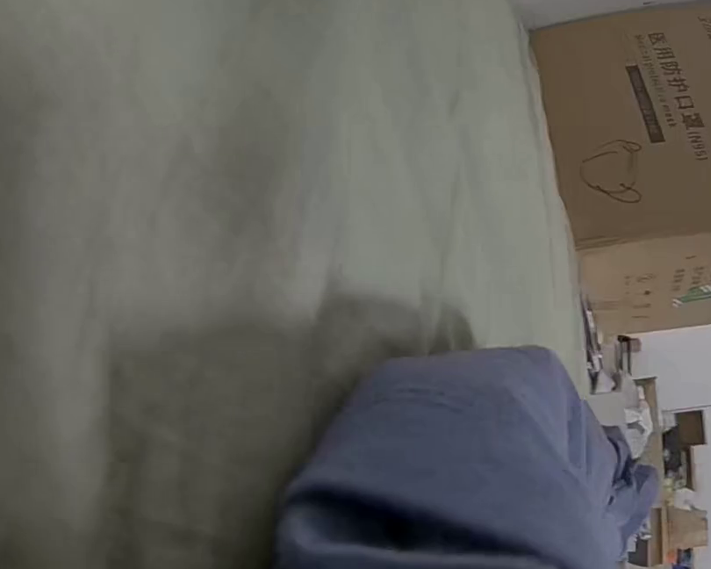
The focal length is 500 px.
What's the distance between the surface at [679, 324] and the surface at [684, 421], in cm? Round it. They're about 216 cm apart.
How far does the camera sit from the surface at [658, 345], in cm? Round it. I'd estimate 282 cm.
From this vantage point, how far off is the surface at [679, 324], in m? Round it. It's roughly 1.09 m from the lens.
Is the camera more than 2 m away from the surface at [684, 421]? Yep
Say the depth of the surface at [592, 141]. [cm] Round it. The camera is 88 cm from the surface at [592, 141].
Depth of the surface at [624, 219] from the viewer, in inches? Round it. It's 31 in away.
